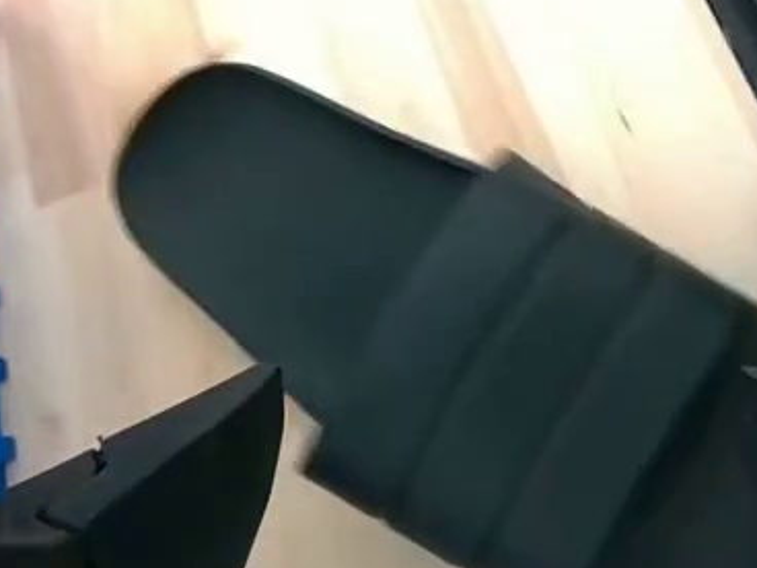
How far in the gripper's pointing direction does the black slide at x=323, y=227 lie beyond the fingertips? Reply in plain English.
The forward offset of the black slide at x=323, y=227 from the gripper's fingertips along the approach axis is 13.8 centimeters.
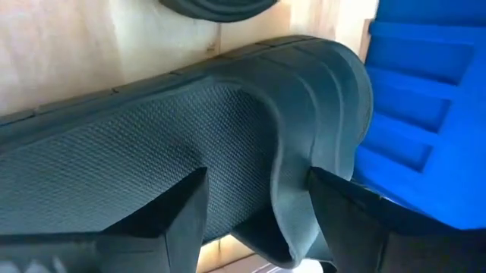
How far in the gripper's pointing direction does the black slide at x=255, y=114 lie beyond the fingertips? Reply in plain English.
The forward offset of the black slide at x=255, y=114 from the gripper's fingertips along the approach axis is 2.5 centimeters.
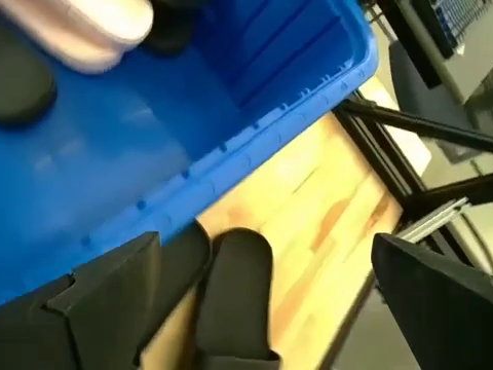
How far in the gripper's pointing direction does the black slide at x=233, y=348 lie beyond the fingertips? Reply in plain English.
The forward offset of the black slide at x=233, y=348 from the gripper's fingertips along the approach axis is 13.9 centimeters.
